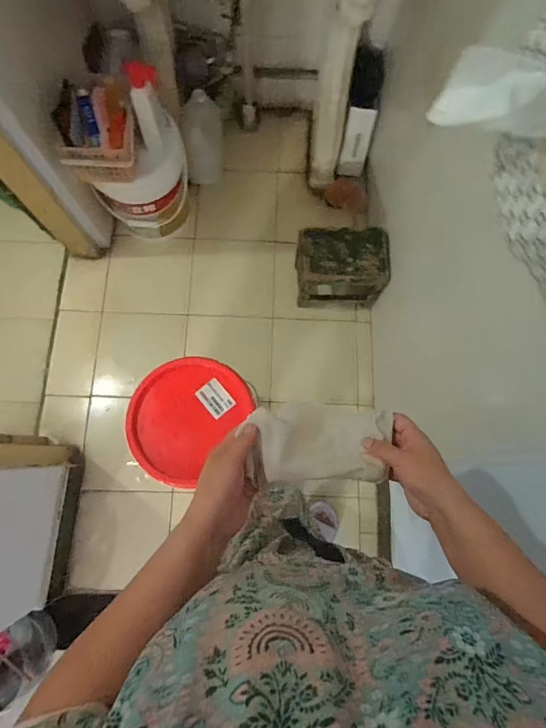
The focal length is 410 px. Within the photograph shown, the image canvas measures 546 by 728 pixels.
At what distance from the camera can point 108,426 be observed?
53.00 inches

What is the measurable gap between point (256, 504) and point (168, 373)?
1.281ft

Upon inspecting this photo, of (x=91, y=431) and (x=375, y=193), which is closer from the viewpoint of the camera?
(x=91, y=431)

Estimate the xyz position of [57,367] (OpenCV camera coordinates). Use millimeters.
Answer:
(-730, 13, 1384)

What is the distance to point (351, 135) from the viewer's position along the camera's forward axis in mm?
1459

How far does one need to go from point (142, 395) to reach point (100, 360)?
1.964 ft

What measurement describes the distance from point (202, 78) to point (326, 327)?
99.1 cm

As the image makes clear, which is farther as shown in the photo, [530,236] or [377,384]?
[377,384]

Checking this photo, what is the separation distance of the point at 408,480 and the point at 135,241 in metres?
1.358

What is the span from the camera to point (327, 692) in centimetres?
23.3

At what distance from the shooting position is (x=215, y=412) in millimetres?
957

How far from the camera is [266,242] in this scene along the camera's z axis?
5.088 ft

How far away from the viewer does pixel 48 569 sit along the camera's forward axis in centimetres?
115.3

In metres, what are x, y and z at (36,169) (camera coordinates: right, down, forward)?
(-0.623, -0.510, 1.073)

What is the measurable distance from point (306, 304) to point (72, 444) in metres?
0.932

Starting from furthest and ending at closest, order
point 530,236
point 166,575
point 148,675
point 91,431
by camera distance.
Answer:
point 91,431 → point 530,236 → point 166,575 → point 148,675

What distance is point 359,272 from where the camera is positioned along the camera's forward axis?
4.158 ft

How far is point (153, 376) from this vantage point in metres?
0.939

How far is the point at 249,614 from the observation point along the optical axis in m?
0.288

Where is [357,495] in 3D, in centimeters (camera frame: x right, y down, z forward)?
(27.4, 42.8, 132.8)

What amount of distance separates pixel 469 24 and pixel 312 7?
59.7 centimetres

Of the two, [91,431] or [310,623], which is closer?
[310,623]

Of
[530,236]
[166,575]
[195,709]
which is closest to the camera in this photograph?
[195,709]
